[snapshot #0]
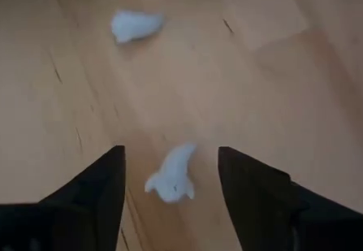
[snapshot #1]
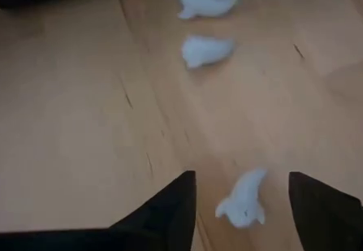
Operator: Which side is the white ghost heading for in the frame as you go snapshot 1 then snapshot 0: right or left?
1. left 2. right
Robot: 1
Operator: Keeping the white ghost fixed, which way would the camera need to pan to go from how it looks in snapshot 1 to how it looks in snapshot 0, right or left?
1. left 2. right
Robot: 2
